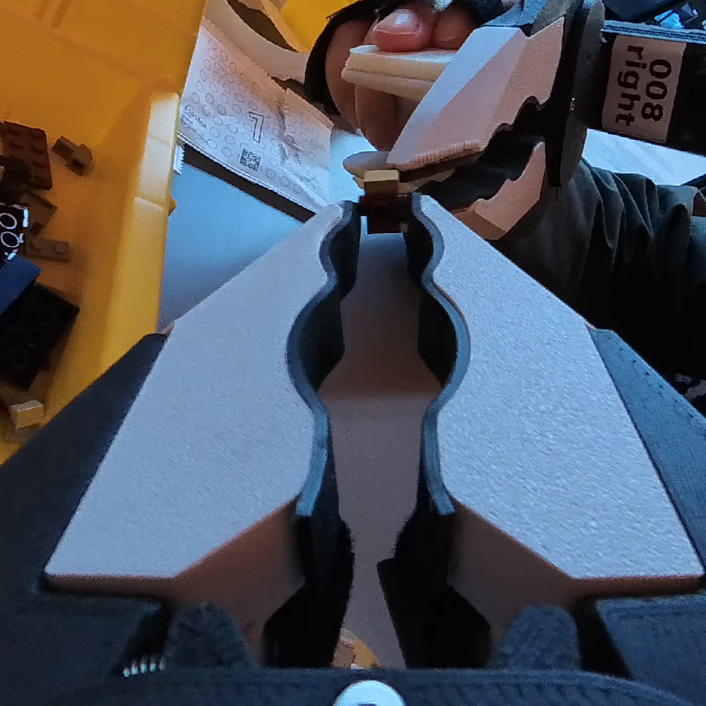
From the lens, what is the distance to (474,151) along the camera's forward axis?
0.534ft

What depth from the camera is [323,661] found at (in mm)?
252

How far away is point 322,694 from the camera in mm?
57

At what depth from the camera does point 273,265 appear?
11.0 centimetres

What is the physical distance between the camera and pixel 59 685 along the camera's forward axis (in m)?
0.06

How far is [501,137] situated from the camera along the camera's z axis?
217 mm

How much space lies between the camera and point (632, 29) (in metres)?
0.24
